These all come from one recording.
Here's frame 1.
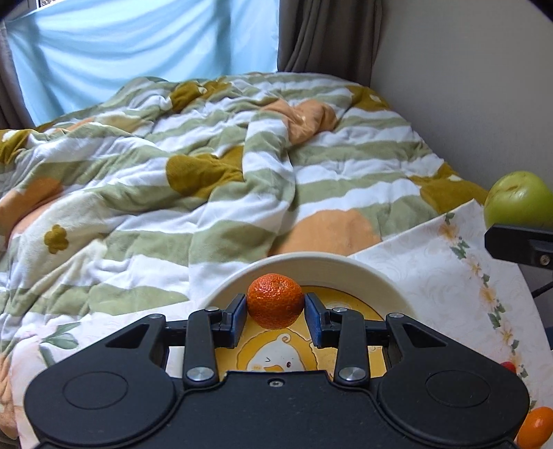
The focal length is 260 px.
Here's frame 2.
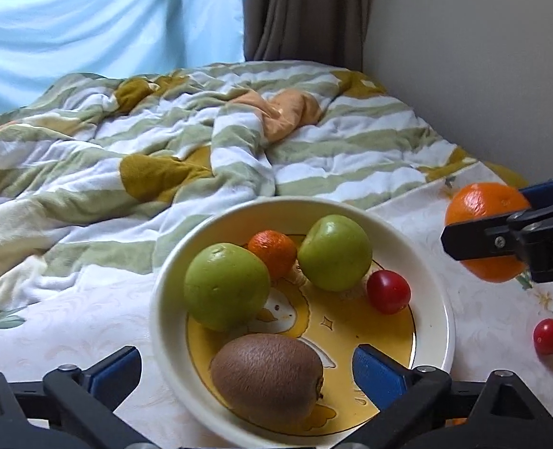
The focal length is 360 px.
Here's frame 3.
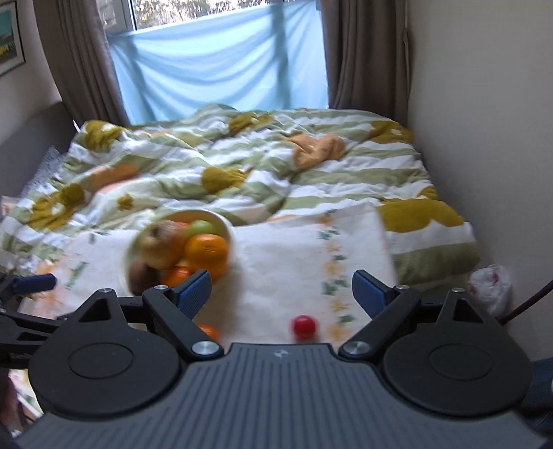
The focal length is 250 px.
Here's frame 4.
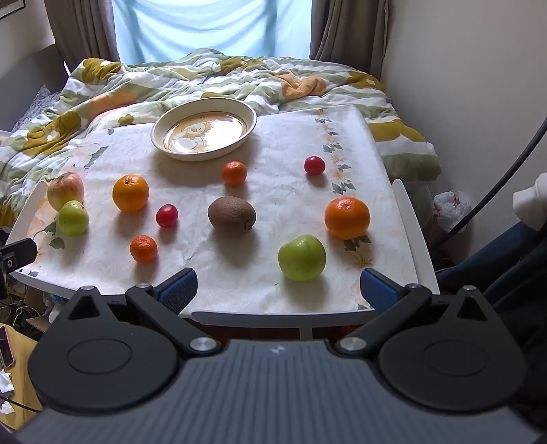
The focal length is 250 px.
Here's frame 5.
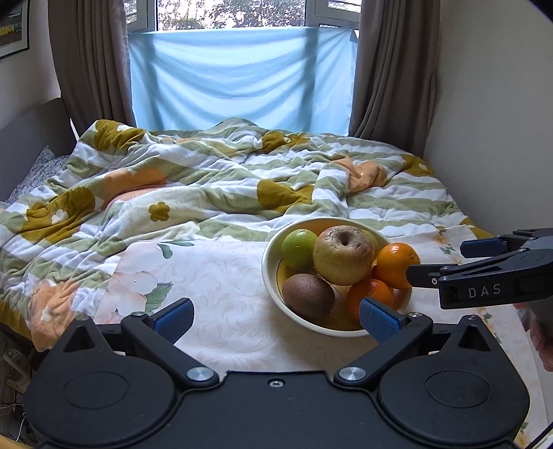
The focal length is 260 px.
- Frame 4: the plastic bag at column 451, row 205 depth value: 70.1 centimetres
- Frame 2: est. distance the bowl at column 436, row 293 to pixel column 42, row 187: 68.4 centimetres
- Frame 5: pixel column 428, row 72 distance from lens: 93.5 centimetres
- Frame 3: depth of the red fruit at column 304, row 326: 27.3 centimetres
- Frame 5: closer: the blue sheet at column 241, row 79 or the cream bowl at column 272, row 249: The cream bowl
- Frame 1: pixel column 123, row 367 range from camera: 5.7 centimetres
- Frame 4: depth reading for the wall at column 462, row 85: 62.3 centimetres
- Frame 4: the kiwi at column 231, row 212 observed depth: 29.2 centimetres
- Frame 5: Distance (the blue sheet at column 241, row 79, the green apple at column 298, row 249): 127.5 centimetres
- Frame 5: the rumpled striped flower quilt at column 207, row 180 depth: 82.1 centimetres
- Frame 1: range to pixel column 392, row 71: 83.8 centimetres
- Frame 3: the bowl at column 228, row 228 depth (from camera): 38.2 centimetres
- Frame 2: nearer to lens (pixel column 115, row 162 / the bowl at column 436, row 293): The bowl at column 436, row 293
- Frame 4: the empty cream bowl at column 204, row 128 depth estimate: 45.4 centimetres
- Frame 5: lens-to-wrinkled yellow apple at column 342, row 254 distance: 26.3 centimetres
